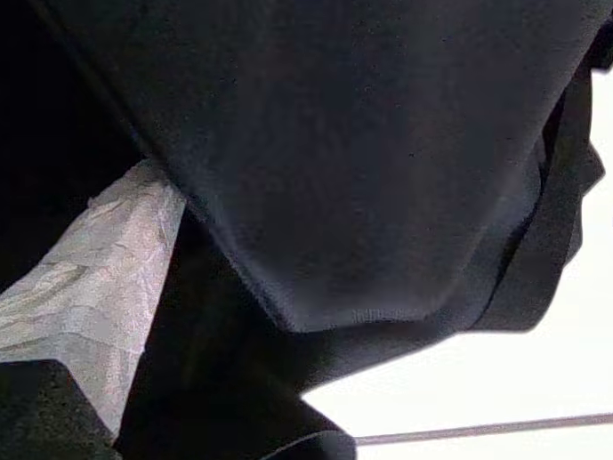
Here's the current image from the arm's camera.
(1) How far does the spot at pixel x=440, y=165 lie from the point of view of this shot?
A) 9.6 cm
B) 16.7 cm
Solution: B
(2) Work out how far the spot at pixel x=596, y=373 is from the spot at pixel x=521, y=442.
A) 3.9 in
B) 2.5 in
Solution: B
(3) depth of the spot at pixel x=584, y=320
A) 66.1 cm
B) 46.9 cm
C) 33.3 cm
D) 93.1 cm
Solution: C
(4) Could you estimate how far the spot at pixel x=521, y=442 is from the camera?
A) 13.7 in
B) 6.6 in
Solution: A
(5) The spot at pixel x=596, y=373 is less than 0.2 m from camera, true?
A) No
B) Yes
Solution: A
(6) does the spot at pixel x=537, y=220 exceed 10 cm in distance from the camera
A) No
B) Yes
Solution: B
